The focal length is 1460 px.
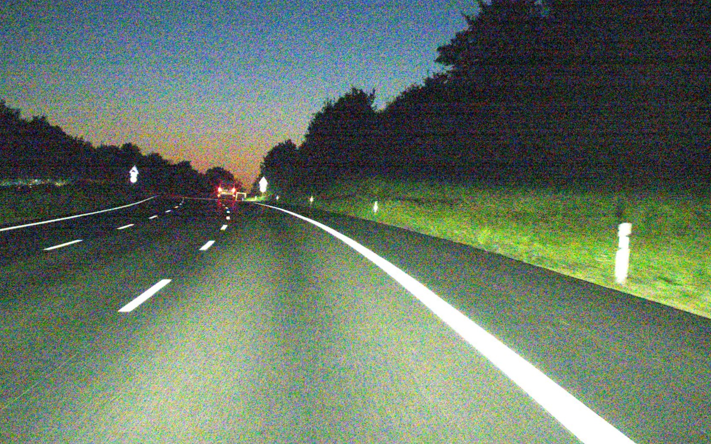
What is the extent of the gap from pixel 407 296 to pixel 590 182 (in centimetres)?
2173

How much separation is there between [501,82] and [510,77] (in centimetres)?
56

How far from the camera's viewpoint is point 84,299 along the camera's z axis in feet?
64.3

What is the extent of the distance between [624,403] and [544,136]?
41.6 metres

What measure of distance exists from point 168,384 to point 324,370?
4.82 ft

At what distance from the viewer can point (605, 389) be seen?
11146 millimetres

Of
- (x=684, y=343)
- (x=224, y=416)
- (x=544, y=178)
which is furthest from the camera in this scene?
(x=544, y=178)

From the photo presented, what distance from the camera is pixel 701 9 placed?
3672 centimetres

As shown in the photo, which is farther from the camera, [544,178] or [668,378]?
[544,178]

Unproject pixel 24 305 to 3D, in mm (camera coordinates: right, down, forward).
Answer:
(-4201, 1055, 18419)

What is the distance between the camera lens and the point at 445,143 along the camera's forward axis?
79751 millimetres

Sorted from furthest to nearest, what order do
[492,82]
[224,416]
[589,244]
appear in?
1. [492,82]
2. [589,244]
3. [224,416]

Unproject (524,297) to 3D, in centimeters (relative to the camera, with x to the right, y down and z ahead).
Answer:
(236, 105, 2037)

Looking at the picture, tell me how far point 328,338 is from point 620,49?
37.8 meters

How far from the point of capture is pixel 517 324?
53.5ft

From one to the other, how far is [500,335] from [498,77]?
60737 mm

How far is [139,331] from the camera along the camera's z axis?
15557 mm

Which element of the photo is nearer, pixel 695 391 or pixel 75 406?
pixel 75 406

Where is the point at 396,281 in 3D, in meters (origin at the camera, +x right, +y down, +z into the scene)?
(0.67, 0.97, 23.93)

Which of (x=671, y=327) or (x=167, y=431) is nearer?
(x=167, y=431)

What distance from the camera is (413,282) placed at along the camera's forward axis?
76.4 feet

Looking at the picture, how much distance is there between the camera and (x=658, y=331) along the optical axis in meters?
15.6

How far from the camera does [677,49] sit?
3884 cm
